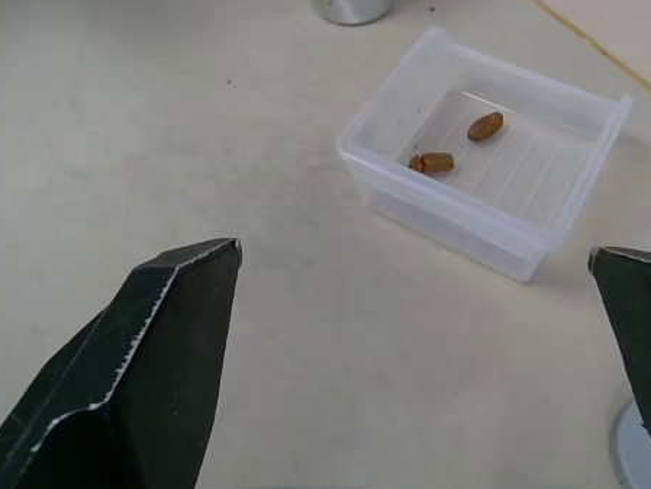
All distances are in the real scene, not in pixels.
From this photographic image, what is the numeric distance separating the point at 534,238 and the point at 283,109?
151 millimetres

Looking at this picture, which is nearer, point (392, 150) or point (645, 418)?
point (645, 418)

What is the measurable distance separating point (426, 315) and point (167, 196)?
0.136m

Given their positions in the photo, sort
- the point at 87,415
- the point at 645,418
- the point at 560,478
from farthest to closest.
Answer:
the point at 560,478 > the point at 645,418 > the point at 87,415

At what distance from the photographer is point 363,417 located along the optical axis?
0.712 feet

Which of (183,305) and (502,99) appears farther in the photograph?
(502,99)

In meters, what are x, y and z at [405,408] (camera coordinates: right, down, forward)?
(0.030, 0.061, 0.218)

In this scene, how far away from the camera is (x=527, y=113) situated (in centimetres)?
28.6

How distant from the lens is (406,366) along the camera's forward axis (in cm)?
22.7

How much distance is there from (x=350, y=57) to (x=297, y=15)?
0.165ft

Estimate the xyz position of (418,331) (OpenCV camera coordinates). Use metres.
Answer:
(0.038, 0.035, 0.236)

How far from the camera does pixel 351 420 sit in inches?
8.54

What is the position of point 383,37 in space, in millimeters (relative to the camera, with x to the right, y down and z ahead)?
(34, -121, 326)

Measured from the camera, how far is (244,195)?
27.9 cm

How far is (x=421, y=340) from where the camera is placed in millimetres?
233

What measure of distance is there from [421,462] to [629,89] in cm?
21.9

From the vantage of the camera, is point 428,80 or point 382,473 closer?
point 382,473

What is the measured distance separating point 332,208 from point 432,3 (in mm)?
157

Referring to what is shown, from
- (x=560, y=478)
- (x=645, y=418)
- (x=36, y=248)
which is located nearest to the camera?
(x=645, y=418)

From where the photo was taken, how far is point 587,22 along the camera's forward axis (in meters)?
0.317

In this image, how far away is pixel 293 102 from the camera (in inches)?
12.08

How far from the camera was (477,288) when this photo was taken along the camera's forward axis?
243 millimetres
